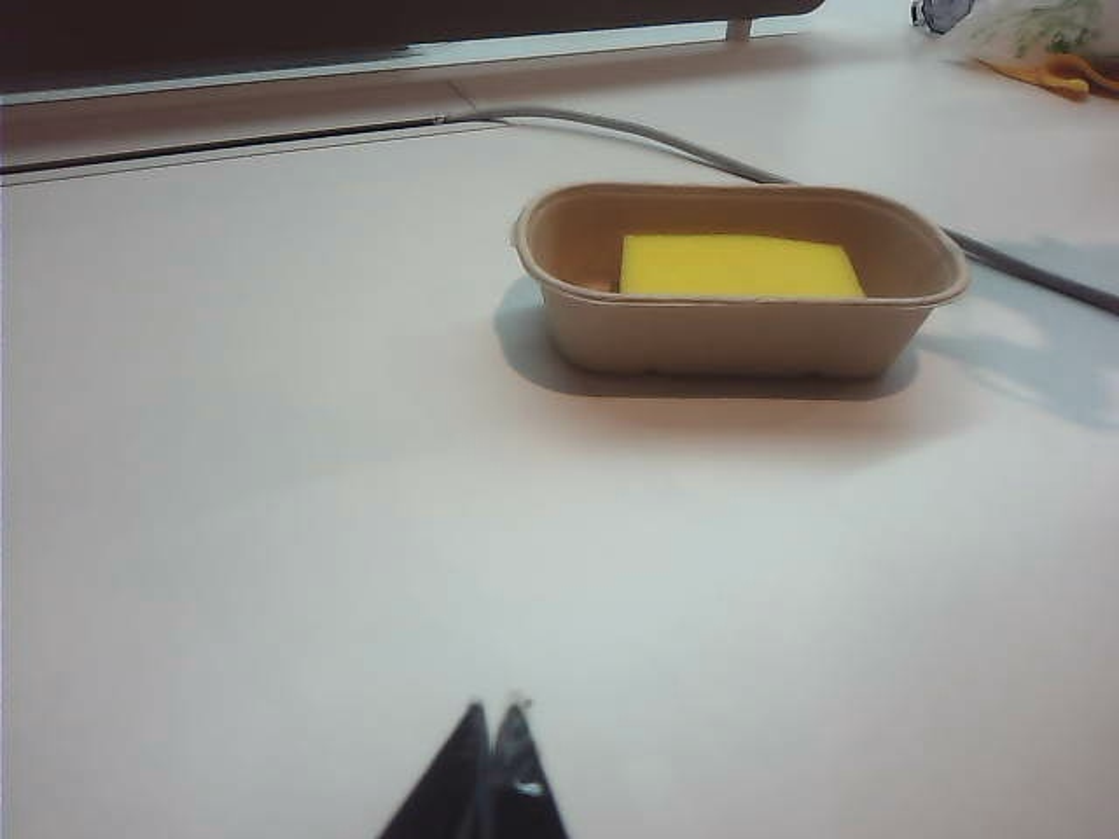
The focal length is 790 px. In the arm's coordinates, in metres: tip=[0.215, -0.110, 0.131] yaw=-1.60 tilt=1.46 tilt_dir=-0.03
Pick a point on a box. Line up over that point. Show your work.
Box: at (735, 334)
Where the gripper would land: below the image
Gap right in the image ≈ 0.071 m
Gap up in the image ≈ 0.219 m
Image right, in the arm's axes = (cos(yaw), sin(yaw)) = (cos(-1.60), sin(-1.60)) = (-0.029, -1.000)
Image up, in the arm's axes = (-sin(yaw), cos(yaw)) = (1.000, -0.029)
Move = gap right × image right + gap up × image up = 0.071 × (-0.029, -1.000) + 0.219 × (1.000, -0.029) = (0.217, -0.077) m
Target = tip + move = (0.215, -0.110) + (0.217, -0.077) = (0.432, -0.187) m
Length of the move = √(0.217² + (-0.077)²) = 0.230 m
Lined up before the move (within 0.02 m)? 0.230 ≥ 0.02, so no
